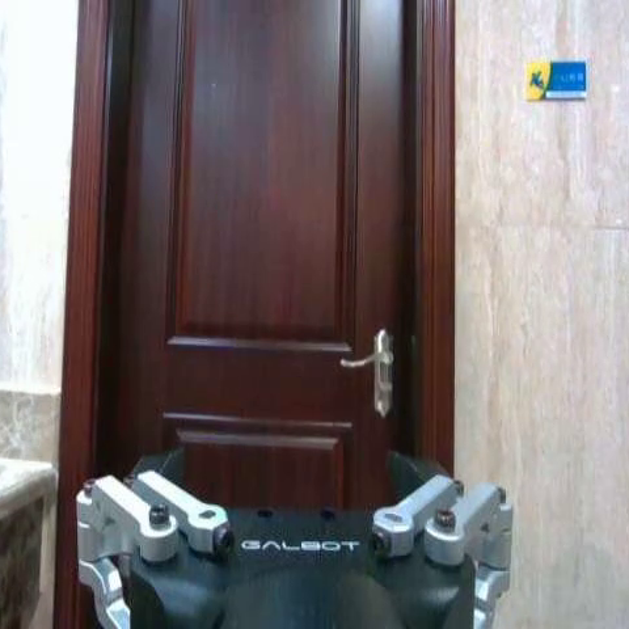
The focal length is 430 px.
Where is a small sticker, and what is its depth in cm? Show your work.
Pixel: (552, 79)
Endpoints: (527, 80), (586, 80)
Span in pixels = 586 − 527 = 59 px
True span ≈ 12.3 cm
Distance = focal length × true span / span in pixels = 430 × 12.3 / 59 = 89.6 cm
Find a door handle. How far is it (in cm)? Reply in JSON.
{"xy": [380, 359], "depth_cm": 96.9}
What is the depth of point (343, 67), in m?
1.04
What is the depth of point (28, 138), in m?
0.97
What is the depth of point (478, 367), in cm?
88.2
